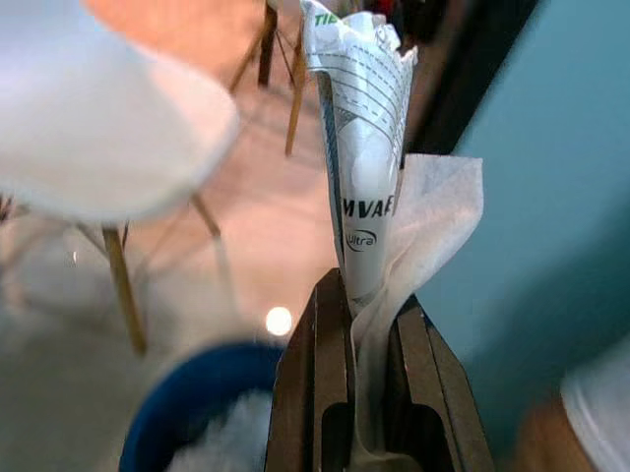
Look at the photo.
What's the depth of the white printed wrapper at <362, 147> in this frame in centimetres? Answer in a sentence.
In this image, the depth of the white printed wrapper at <362, 147> is roughly 6.5 centimeters.
For my depth test, please say which of the spot at pixel <271, 453> and the white tissue at <434, 215> is the farther object. Answer in a sentence.
Of the spot at pixel <271, 453> and the white tissue at <434, 215>, the more remote from the camera is the white tissue at <434, 215>.
Check whether the spot at pixel <301, 400> lies at a greater depth than the spot at pixel <135, 73>. Reply YES or NO.
NO
Calculate the distance from the spot at pixel <135, 73> to the white printed wrapper at <362, 147>. Give it in centimetres. Answer in a sentence.
A string stretched from the spot at pixel <135, 73> to the white printed wrapper at <362, 147> would measure 83.2 centimeters.
For this image, is the camera closer to the spot at pixel <55, 422> or not, when compared with the spot at pixel <498, 26>? Reply YES or NO.
NO
Checking: how far is the spot at pixel <382, 249> from my camera right now in centimetres? Answer in a sentence.
The spot at pixel <382, 249> has a depth from the camera of 7.4 centimeters.
i need the depth for the spot at pixel <390, 72>
Give it in centimetres. Answer in a sentence.
The spot at pixel <390, 72> appears at a camera distance of 6.5 centimeters.
How far is it from the spot at pixel <498, 26> over to the spot at pixel <301, 400> in centimetres? Answer in a sentence.
Measured in 3D, the distance from the spot at pixel <498, 26> to the spot at pixel <301, 400> is 30.9 centimeters.
